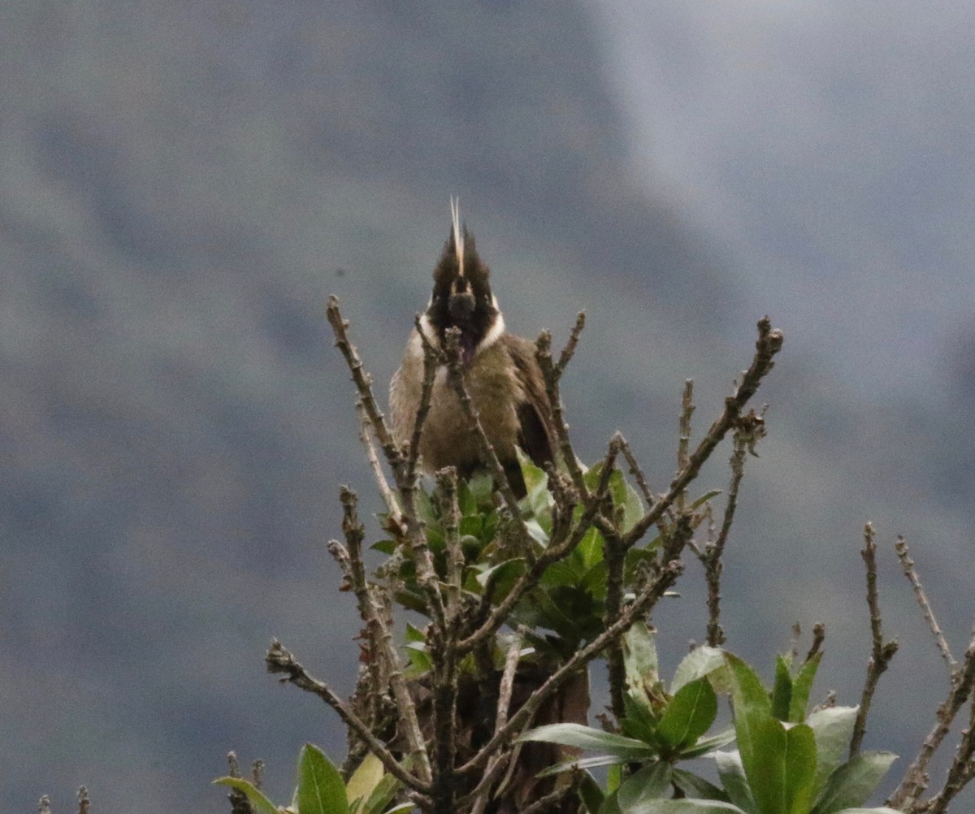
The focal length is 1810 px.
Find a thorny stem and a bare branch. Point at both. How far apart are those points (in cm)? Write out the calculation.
Thorny stem: at (877, 638), depth ≈ 73.0 cm
Bare branch: at (379, 628), depth ≈ 72.0 cm
Offset in the image plane ≈ 20.0 cm
Depth offset = 73.0 − 72.0 = 1.0 cm
Total distance = √(offset in the image plane² + depth offset²) = √(20.0² + 1.0²) = 20.0 cm
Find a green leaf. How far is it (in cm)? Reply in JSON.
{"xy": [590, 740], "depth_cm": 67.6}
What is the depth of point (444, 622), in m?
0.651
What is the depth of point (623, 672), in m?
0.707
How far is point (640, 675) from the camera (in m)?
0.710
